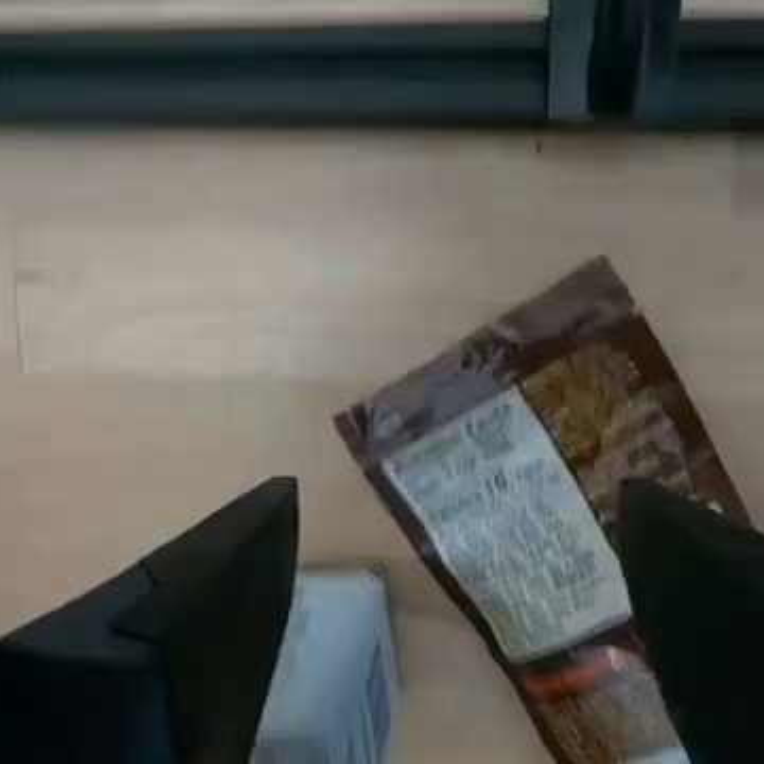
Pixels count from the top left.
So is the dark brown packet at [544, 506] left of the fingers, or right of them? right
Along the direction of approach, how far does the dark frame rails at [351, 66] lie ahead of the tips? roughly 0.073 m
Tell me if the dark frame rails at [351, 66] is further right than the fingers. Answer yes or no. no
